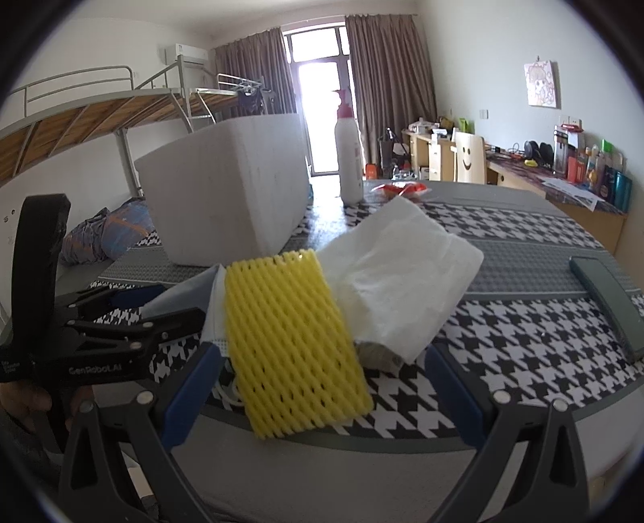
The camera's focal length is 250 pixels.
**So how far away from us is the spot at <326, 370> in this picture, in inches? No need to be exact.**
Roughly 5 inches from the viewpoint.

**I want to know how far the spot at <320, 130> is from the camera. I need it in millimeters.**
Around 3427 millimeters.

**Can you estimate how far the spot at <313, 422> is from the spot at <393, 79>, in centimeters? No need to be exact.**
Roughly 399 centimeters.

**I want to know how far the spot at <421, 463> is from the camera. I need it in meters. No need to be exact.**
The camera is 0.09 meters from the spot at <421, 463>.

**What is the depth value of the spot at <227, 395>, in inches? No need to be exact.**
The depth is 6 inches.

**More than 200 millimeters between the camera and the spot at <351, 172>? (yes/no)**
yes

